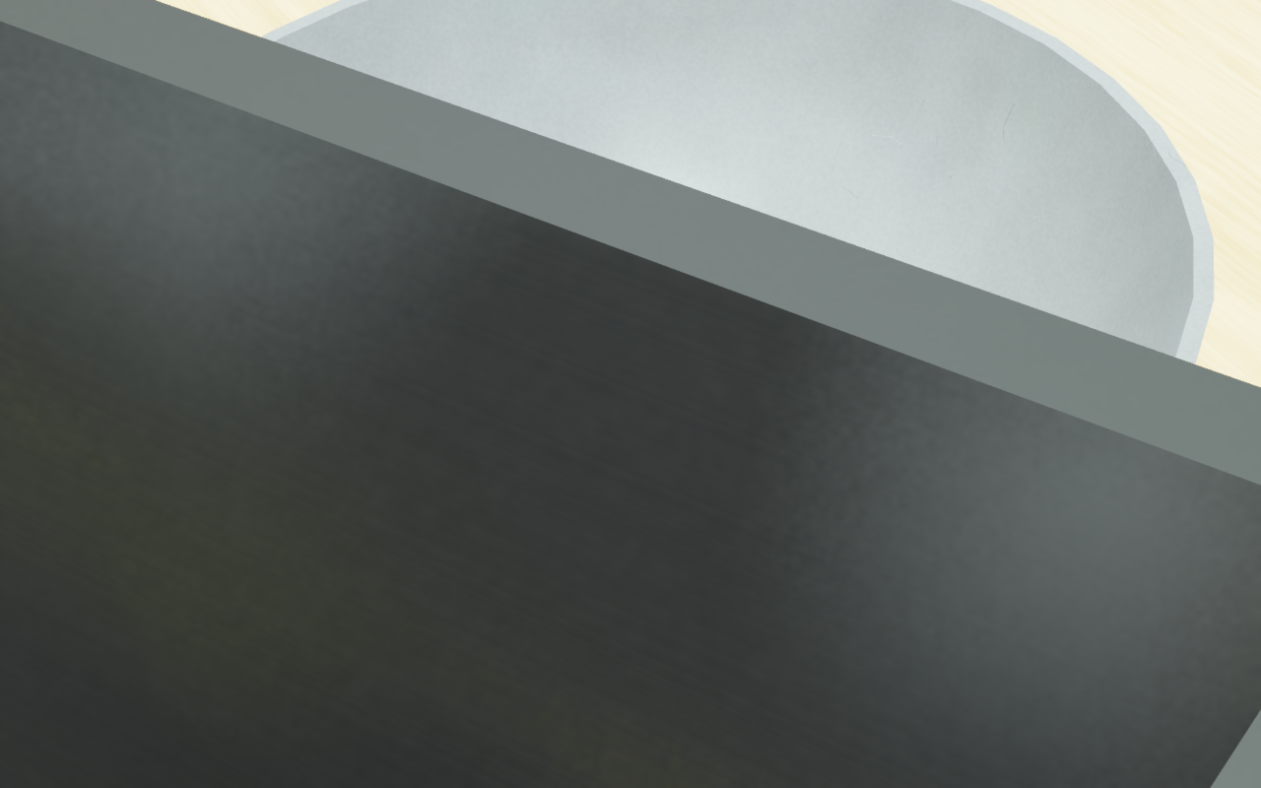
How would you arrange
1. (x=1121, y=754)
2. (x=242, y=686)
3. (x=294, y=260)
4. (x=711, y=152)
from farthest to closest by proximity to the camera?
(x=711, y=152)
(x=242, y=686)
(x=294, y=260)
(x=1121, y=754)

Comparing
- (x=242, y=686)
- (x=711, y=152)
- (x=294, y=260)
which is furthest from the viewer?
(x=711, y=152)

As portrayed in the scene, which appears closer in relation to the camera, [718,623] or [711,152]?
[718,623]

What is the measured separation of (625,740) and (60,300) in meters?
0.07

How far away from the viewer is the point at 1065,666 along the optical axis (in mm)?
198

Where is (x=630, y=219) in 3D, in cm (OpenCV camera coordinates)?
(0.0, -1.4, 20.3)

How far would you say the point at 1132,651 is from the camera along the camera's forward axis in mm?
193

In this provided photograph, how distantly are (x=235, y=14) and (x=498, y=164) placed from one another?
0.36 meters

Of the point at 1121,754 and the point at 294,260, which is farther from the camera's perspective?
the point at 294,260

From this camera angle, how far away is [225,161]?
223 mm

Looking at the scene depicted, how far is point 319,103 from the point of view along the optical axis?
0.22 metres

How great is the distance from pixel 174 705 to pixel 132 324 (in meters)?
0.06

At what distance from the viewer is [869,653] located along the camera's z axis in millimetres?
210

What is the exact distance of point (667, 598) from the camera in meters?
0.22

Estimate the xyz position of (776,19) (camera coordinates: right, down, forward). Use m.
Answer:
(0.026, -0.067, 0.469)

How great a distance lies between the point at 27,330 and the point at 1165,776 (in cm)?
12.1

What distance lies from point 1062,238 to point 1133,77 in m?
0.10

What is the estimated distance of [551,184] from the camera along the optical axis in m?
0.21

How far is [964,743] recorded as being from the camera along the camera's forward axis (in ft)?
0.69

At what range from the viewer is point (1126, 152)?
424mm

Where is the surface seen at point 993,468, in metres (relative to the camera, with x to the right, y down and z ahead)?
(0.027, 0.005, 0.191)

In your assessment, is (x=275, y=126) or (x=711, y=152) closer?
(x=275, y=126)

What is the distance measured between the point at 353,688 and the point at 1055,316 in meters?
0.10
